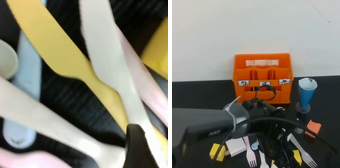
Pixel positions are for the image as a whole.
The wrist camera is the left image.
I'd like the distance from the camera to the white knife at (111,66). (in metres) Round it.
That's 0.13 metres.
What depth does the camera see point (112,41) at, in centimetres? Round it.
I'd say 13 centimetres.
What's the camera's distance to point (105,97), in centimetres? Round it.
Close to 14 centimetres.
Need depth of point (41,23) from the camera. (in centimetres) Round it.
The camera is 13 centimetres from point (41,23).
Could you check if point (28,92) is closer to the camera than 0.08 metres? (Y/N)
N
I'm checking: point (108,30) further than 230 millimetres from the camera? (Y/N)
N
